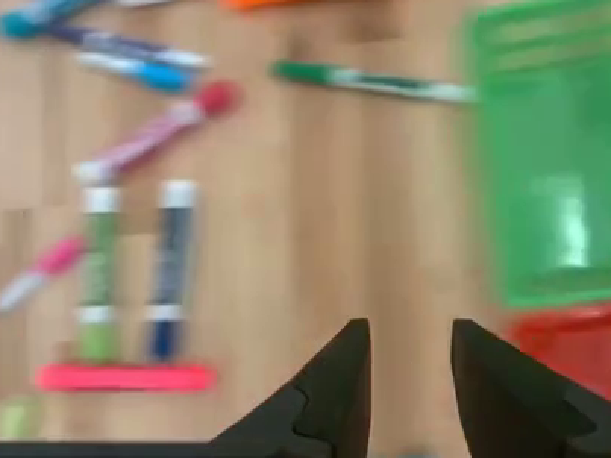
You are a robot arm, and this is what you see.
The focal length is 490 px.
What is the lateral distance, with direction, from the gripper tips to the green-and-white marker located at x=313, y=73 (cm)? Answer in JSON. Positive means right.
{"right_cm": -4.4}

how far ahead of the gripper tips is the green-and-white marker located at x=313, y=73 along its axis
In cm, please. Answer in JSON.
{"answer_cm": 24.6}

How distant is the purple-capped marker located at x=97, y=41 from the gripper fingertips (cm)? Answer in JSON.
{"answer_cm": 36.1}

